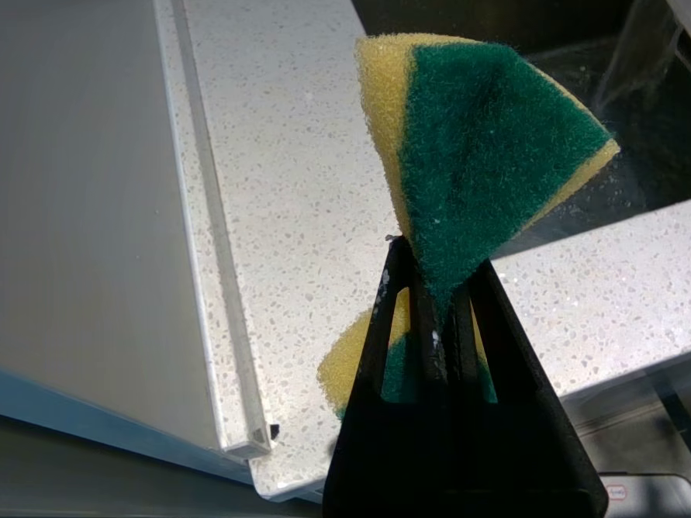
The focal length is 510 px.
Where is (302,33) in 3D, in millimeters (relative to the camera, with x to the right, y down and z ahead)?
(-40, -211, 478)

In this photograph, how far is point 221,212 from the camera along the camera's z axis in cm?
37.3

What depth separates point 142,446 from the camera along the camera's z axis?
0.686ft

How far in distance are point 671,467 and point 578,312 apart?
898 millimetres

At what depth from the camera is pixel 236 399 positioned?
0.273 metres

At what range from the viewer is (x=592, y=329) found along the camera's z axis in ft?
1.011

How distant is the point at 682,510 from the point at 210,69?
3.155ft

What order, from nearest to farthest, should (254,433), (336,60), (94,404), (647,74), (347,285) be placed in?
(94,404) < (254,433) < (347,285) < (336,60) < (647,74)

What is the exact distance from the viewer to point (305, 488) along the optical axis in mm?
289

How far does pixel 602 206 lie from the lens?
0.604m

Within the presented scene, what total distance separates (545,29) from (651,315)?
0.542 metres

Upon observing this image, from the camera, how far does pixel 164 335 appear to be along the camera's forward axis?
23.9cm

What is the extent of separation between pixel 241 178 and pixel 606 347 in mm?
288

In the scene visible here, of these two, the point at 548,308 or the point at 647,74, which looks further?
the point at 647,74

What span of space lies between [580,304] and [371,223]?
0.154 metres

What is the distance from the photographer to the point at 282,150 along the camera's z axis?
40.9 cm

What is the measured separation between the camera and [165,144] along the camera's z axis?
34.6 cm

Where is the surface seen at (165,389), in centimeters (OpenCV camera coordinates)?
(-7.6, 5.6, 22.1)

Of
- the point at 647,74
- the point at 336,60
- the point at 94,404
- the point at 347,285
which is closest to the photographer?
the point at 94,404

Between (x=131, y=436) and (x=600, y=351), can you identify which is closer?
(x=131, y=436)

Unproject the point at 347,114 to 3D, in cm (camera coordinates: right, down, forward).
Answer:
(0.2, -12.0, 42.2)

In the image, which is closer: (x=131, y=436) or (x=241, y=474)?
(x=131, y=436)

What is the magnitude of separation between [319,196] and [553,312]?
7.37 inches
